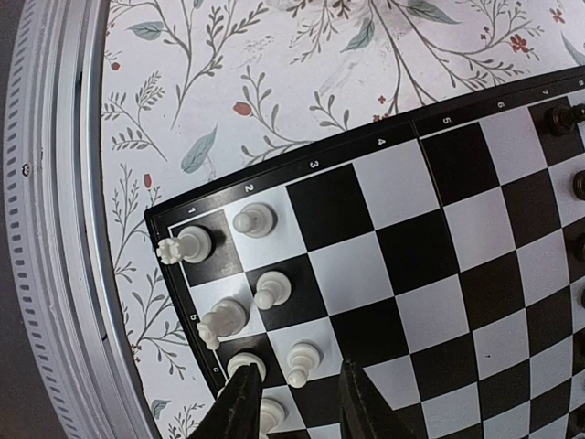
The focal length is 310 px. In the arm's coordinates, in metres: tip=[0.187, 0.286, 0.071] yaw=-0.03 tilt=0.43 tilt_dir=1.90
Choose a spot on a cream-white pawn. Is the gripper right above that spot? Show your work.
Cream-white pawn: at (303, 358)
Spot straight below the gripper: (313, 325)
Gap right in the picture ~ -0.004 m
Gap up in the picture ~ -0.015 m
Picture right, in the arm's axes = (cos(yaw), sin(yaw)) = (cos(-0.03), sin(-0.03)) = (1.000, -0.030)
Picture up, in the arm's axes = (-sin(yaw), cos(yaw)) = (0.030, 1.000)
Move = gap right * picture right + gap up * picture up = -0.004 * (1.000, -0.030) + (-0.015) * (0.030, 1.000) = (-0.004, -0.015) m
New position = tip + move = (0.187, 0.286) + (-0.004, -0.015) = (0.183, 0.271) m
Length of the move = sqrt((-0.004)**2 + (-0.015)**2) = 0.016 m
Lined up (within 0.02 m)? 0.016 < 0.02, so yes
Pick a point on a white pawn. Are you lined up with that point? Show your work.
White pawn: at (272, 285)
Spot straight below the gripper: (313, 325)
Gap right in the picture ~ -0.017 m
Gap up in the picture ~ 0.021 m
Picture right, in the arm's axes = (cos(yaw), sin(yaw)) = (cos(-0.03), sin(-0.03)) = (1.000, -0.030)
Picture up, in the arm's axes = (-sin(yaw), cos(yaw)) = (0.030, 1.000)
Move = gap right * picture right + gap up * picture up = -0.017 * (1.000, -0.030) + 0.021 * (0.030, 1.000) = (-0.016, 0.022) m
New position = tip + move = (0.187, 0.286) + (-0.016, 0.022) = (0.171, 0.308) m
Length of the move = sqrt((-0.016)**2 + 0.022**2) = 0.027 m
Lined up (within 0.02 m)? 0.027 >= 0.02, so no
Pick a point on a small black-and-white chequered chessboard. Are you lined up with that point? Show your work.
Small black-and-white chequered chessboard: at (430, 223)
Spot straight below the gripper: (313, 325)
Gap right in the picture ~ 0.053 m
Gap up in the picture ~ 0.047 m
Picture right, in the arm's axes = (cos(yaw), sin(yaw)) = (cos(-0.03), sin(-0.03)) = (1.000, -0.030)
Picture up, in the arm's axes = (-sin(yaw), cos(yaw)) = (0.030, 1.000)
Move = gap right * picture right + gap up * picture up = 0.053 * (1.000, -0.030) + 0.047 * (0.030, 1.000) = (0.054, 0.045) m
New position = tip + move = (0.187, 0.286) + (0.054, 0.045) = (0.241, 0.331) m
Length of the move = sqrt(0.054**2 + 0.045**2) = 0.070 m
Lined up (within 0.02 m)? 0.070 >= 0.02, so no
